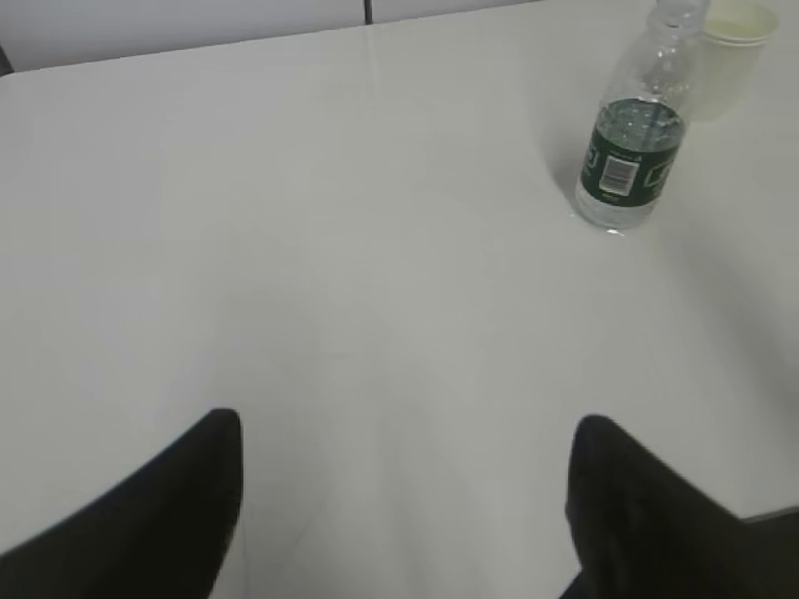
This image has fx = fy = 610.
gripper advance to level with the bottle at (633, 144): 33 centimeters
gripper lateral delta to the bottle at (633, 144): right: 15 centimeters
